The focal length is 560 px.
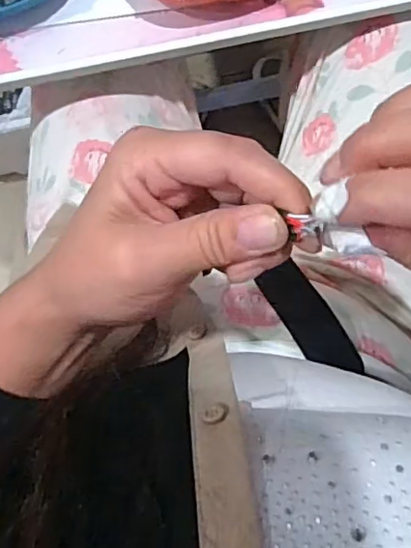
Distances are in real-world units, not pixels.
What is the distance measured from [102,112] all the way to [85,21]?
7.2cm

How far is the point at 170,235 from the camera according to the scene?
20.8 centimetres

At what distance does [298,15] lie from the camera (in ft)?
1.21

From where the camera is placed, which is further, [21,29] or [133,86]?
[133,86]

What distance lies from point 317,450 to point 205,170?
0.449ft

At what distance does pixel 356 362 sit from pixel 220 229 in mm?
197

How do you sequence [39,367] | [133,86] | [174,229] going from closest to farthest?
[174,229] < [39,367] < [133,86]

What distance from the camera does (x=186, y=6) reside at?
1.156 feet

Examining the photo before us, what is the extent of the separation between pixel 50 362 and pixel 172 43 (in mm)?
233

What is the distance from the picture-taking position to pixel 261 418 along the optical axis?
281 mm

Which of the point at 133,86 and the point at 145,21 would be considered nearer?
the point at 145,21

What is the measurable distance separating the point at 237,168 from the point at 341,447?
0.455ft

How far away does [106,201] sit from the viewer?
0.703 feet

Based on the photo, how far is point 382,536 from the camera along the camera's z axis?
23.6 cm

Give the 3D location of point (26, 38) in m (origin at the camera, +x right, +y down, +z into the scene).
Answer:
(-0.127, -0.166, 0.367)

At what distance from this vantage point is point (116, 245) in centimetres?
20.8

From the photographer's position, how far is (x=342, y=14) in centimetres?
37.6

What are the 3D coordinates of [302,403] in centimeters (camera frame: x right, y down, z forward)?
(5.0, 6.4, 31.2)

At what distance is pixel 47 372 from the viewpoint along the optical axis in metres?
0.28

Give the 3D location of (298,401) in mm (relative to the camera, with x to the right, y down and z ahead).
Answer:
(48, 63, 313)

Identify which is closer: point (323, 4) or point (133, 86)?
point (323, 4)

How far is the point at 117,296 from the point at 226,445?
8.6 centimetres

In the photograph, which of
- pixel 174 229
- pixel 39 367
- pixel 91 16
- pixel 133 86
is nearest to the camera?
pixel 174 229
